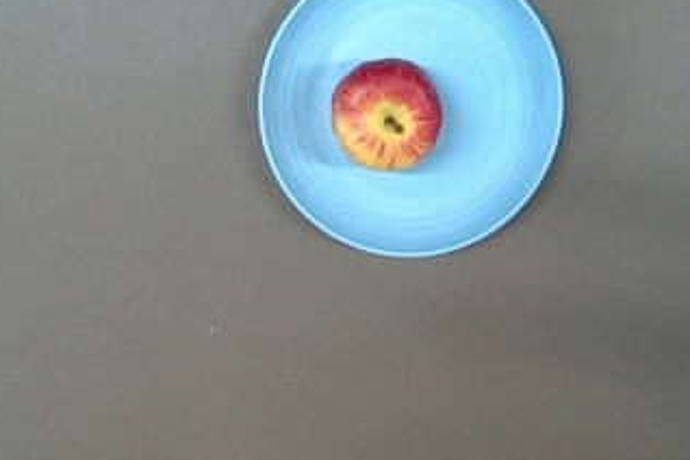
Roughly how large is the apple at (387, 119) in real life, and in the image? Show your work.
Actual span ≈ 6.7 cm
Edge pixels: (387, 59), (387, 170)
Span in the image = 170 − 59 = 111 px
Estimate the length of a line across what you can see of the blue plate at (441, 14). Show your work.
Actual span ≈ 19.9 cm
Edge pixels: (259, 103), (563, 103)
Span in the image = 563 − 259 = 304 px
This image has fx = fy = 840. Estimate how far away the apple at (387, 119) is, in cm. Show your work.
Depth = focal length × actual span ÷ span in the image = 840 × 6.7 ÷ 111 = 50.7 cm
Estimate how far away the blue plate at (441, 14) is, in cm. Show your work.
Depth = focal length × actual span ÷ span in the image = 840 × 19.9 ÷ 304 = 55.0 cm
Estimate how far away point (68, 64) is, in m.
0.584
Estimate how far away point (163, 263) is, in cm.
60.8
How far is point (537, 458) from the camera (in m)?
0.623
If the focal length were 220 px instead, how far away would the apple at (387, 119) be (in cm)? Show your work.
Depth = focal length × actual span ÷ span in the image = 220 × 6.7 ÷ 111 = 13.3 cm
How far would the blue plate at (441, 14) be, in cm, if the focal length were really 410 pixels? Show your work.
Depth = focal length × actual span ÷ span in the image = 410 × 19.9 ÷ 304 = 26.8 cm
